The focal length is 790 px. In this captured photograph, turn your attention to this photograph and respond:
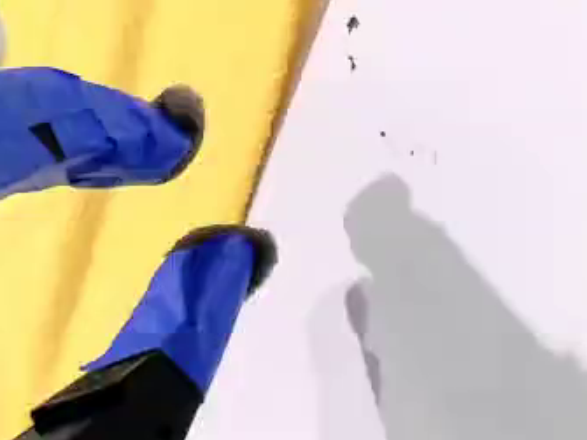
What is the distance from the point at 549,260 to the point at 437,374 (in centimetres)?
3.0

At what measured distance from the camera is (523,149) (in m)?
0.128

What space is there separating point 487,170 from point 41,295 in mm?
242

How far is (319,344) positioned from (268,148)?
5.2cm

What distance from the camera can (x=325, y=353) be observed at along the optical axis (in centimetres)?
16.3

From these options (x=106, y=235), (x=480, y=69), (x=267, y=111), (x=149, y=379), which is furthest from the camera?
(x=106, y=235)

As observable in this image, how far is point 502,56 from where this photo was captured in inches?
5.26

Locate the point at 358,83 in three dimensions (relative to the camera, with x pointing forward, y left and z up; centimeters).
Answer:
(16.6, -1.4, 2.9)

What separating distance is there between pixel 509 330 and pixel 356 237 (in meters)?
0.043

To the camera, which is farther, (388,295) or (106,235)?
(106,235)

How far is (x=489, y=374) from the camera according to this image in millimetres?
128

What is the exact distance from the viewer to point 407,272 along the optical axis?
0.480ft

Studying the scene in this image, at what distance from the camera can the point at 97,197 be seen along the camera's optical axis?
0.937 ft

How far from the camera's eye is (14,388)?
348 mm

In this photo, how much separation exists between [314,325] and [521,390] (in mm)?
54

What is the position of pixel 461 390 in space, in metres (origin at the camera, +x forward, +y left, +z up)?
(0.133, -0.028, -0.028)

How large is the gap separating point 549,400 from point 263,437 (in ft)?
0.257

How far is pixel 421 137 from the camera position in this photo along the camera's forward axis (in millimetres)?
147

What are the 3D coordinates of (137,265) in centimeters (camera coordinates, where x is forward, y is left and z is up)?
(24.7, 4.8, -1.4)

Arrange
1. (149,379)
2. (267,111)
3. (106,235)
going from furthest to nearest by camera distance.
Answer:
1. (106,235)
2. (267,111)
3. (149,379)

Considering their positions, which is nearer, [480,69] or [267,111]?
[480,69]

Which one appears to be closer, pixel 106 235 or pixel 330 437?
pixel 330 437

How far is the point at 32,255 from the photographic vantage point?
0.343m
